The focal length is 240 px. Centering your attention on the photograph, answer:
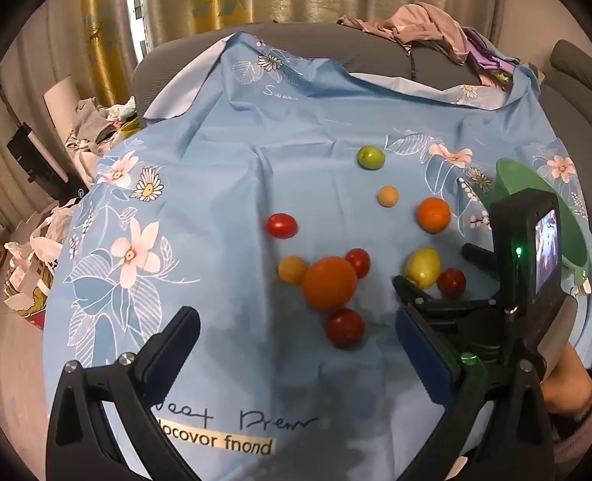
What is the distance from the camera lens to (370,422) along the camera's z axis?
0.404 feet

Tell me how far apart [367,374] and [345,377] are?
0.016 m

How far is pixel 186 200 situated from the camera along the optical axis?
27.2cm

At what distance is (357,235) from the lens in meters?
0.245

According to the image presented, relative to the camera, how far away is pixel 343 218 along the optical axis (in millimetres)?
259

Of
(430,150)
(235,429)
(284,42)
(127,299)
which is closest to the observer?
(235,429)

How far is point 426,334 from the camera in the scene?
79 millimetres

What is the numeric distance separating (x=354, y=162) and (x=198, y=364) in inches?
12.21

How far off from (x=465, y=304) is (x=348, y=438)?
129 mm

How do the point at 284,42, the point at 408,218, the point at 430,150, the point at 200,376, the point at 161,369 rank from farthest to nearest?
1. the point at 284,42
2. the point at 430,150
3. the point at 408,218
4. the point at 200,376
5. the point at 161,369

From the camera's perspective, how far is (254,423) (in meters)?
0.133

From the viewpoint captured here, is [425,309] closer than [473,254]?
Yes

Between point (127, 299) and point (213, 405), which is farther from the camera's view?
point (127, 299)

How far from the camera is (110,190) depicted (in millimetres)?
265

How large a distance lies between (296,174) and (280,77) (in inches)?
13.34

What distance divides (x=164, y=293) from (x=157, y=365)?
0.512 ft

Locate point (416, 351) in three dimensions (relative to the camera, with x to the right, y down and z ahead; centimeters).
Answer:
(5.1, 4.7, 8.3)

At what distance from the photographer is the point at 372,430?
0.120 m

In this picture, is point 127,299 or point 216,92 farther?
point 216,92

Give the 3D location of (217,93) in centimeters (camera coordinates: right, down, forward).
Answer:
(-17.9, -33.1, 43.3)

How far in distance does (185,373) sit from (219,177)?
0.735 feet

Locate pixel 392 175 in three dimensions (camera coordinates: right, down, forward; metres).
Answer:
(0.137, -0.092, 0.305)

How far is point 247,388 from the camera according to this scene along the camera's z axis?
0.151m
